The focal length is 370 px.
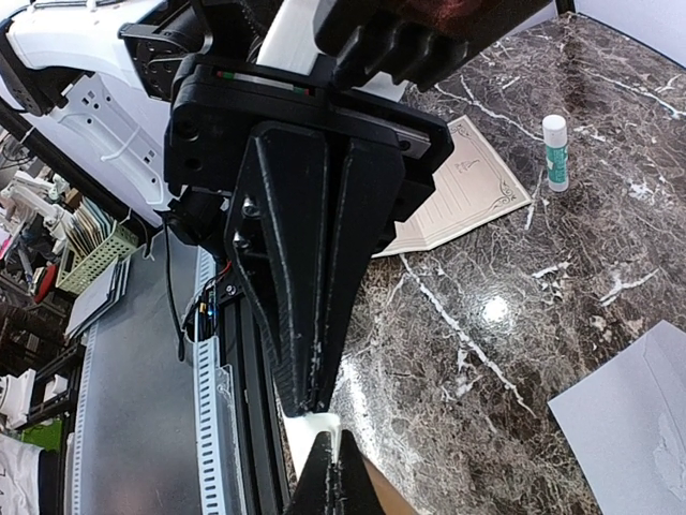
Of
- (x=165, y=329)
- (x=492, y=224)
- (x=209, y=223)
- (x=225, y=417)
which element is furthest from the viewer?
(x=165, y=329)

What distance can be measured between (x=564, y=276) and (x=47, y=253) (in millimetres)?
3476

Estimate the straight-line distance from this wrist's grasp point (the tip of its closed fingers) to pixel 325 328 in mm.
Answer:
34

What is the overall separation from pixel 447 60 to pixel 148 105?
60.7 cm

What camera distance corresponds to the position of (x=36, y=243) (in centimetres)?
243.8

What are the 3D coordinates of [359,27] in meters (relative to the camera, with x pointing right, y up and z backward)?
(0.006, 0.049, -0.068)

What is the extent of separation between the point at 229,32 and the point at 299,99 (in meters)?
0.106

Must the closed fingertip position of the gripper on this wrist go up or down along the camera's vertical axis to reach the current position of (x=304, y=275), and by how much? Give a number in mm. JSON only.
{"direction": "up", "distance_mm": 48}

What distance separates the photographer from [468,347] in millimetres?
313

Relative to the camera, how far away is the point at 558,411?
0.786 feet

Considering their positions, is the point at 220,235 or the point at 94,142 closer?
the point at 94,142

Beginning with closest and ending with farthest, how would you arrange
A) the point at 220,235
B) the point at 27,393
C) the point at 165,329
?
the point at 220,235 → the point at 165,329 → the point at 27,393

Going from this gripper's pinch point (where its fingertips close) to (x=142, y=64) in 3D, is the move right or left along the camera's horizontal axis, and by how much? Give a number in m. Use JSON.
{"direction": "left", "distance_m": 0.120}

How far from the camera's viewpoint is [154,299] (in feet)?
2.010

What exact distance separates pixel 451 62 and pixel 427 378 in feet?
0.967

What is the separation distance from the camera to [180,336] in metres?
0.510

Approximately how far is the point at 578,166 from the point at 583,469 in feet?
1.019

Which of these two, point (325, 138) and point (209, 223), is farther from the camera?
point (209, 223)

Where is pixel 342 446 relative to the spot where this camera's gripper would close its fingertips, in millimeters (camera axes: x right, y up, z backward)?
(2, 6, 12)

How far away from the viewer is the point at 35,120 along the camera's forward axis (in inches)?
19.23

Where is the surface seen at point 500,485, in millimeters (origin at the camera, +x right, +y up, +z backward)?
(133, -181, -234)

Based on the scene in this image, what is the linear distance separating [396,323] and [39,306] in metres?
3.192

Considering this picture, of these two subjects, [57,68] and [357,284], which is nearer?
[357,284]

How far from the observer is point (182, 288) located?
0.579 metres

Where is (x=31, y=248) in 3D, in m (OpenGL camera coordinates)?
(-2.633, 0.087, -2.463)

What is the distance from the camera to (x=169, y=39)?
0.548ft

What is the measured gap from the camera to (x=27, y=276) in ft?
7.936
